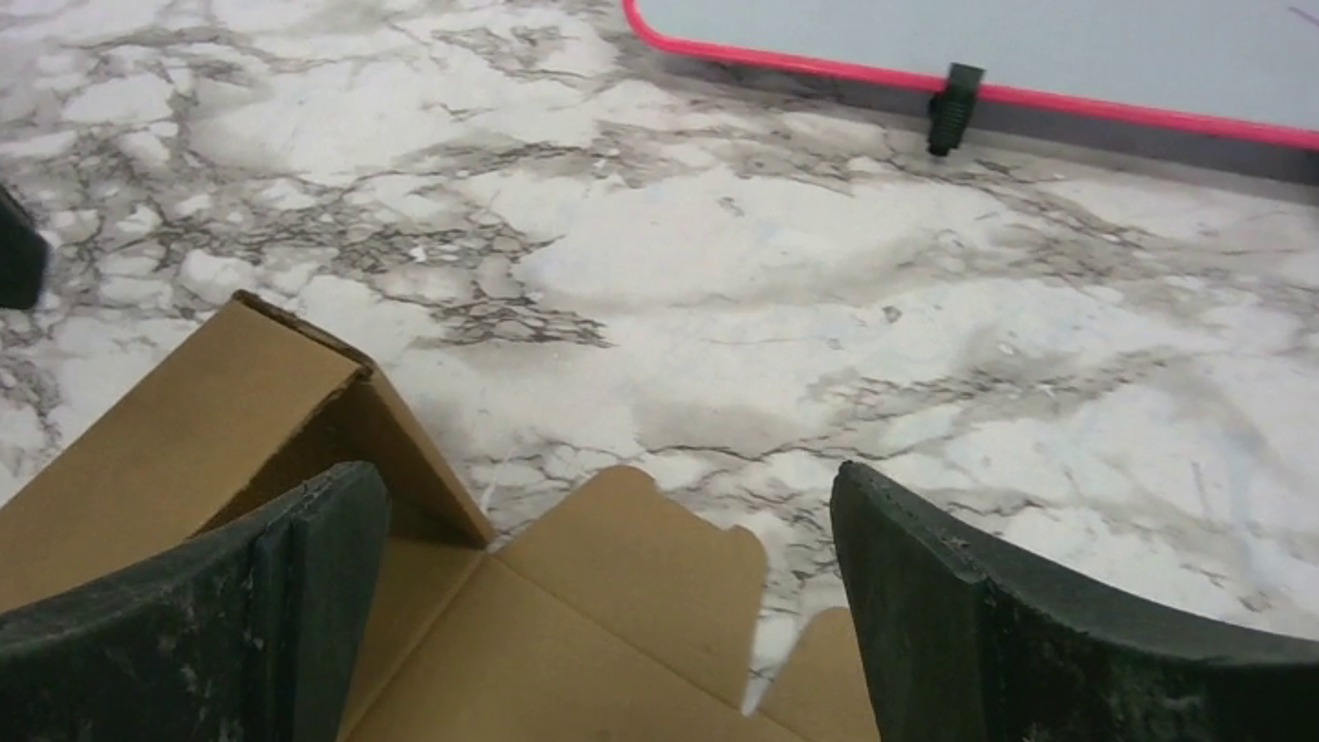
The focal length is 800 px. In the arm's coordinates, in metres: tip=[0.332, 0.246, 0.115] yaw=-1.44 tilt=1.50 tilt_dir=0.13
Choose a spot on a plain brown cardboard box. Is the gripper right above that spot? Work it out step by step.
Plain brown cardboard box: pixel (550, 676)
Spot straight below the gripper: (646, 647)
Gap right in the picture ≈ -0.028 m
Gap up in the picture ≈ -0.007 m
Picture right, in the arm's axes = (cos(yaw), sin(yaw)) = (cos(-1.44), sin(-1.44)) = (0.130, -0.991)
Picture up, in the arm's axes = (-sin(yaw), cos(yaw)) = (0.991, 0.130)
Move = gap right × picture right + gap up × picture up = -0.028 × (0.130, -0.991) + (-0.007) × (0.991, 0.130) = (-0.011, 0.027) m
Target = tip + move = (0.332, 0.246) + (-0.011, 0.027) = (0.321, 0.273) m
Length of the move = √((-0.011)² + 0.027²) = 0.029 m
Lined up (within 0.02 m)? 0.029 ≥ 0.02, so no
